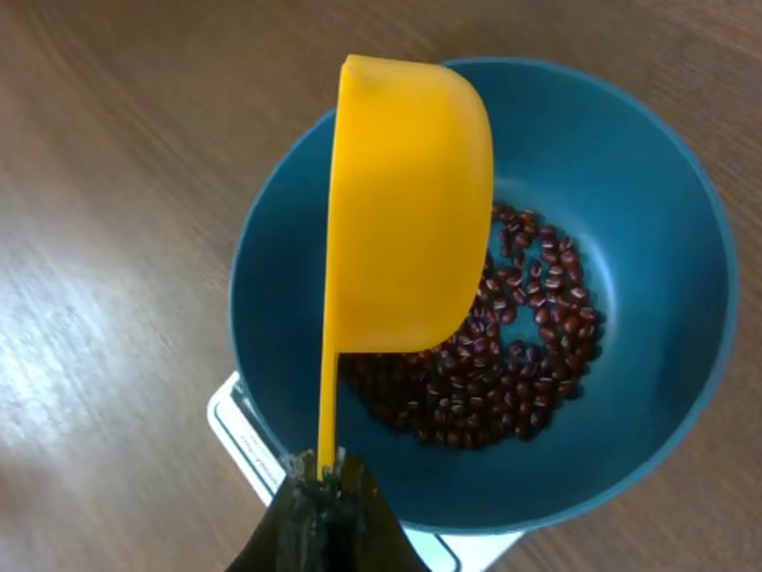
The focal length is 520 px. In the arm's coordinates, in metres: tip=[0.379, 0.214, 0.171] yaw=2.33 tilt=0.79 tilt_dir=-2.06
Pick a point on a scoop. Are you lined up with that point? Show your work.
Scoop: pixel (409, 191)
Going straight down, the gripper lands at: (429, 466)
Offset right in the picture ≈ 0.016 m, ignoring height (the point only appears left of the landing spot because of the viewpoint)
Offset up in the picture ≈ 0.052 m
Picture right, in the arm's axes = (cos(yaw), sin(yaw)) = (cos(2.33), sin(2.33)) = (-0.688, 0.725)
Picture up, in the arm's axes = (-sin(yaw), cos(yaw)) = (-0.725, -0.688)
Move = offset right · picture right + offset up · picture up = 0.016 · (-0.688, 0.725) + 0.052 · (-0.725, -0.688) = (-0.049, -0.024) m
Target = tip + move = (0.379, 0.214) + (-0.049, -0.024) = (0.330, 0.190) m
Distance to move = √((-0.049)² + (-0.024)²) = 0.055 m
Lined up (within 0.02 m)? 0.055 ≥ 0.02, so no
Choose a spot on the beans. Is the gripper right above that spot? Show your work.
Beans: pixel (517, 361)
Going straight down, the gripper lands at: (429, 466)
Offset right in the picture ≈ 0.038 m
Offset up in the picture ≈ 0.043 m
Picture right, in the arm's axes = (cos(yaw), sin(yaw)) = (cos(2.33), sin(2.33)) = (-0.688, 0.725)
Picture up, in the arm's axes = (-sin(yaw), cos(yaw)) = (-0.725, -0.688)
Move = offset right · picture right + offset up · picture up = 0.038 · (-0.688, 0.725) + 0.043 · (-0.725, -0.688) = (-0.057, -0.002) m
Target = tip + move = (0.379, 0.214) + (-0.057, -0.002) = (0.322, 0.212) m
Distance to move = √((-0.057)² + (-0.002)²) = 0.057 m
Lined up (within 0.02 m)? 0.057 ≥ 0.02, so no
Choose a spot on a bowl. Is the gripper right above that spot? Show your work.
Bowl: pixel (645, 177)
Going straight down, the gripper lands at: (429, 466)
Offset right in the picture ≈ 0.084 m
Offset up in the picture ≈ 0.098 m
Picture right, in the arm's axes = (cos(yaw), sin(yaw)) = (cos(2.33), sin(2.33)) = (-0.688, 0.725)
Picture up, in the arm's axes = (-sin(yaw), cos(yaw)) = (-0.725, -0.688)
Move = offset right · picture right + offset up · picture up = 0.084 · (-0.688, 0.725) + 0.098 · (-0.725, -0.688) = (-0.129, -0.007) m
Target = tip + move = (0.379, 0.214) + (-0.129, -0.007) = (0.250, 0.207) m
Distance to move = √((-0.129)² + (-0.007)²) = 0.129 m
Lined up (within 0.02 m)? 0.129 ≥ 0.02, so no
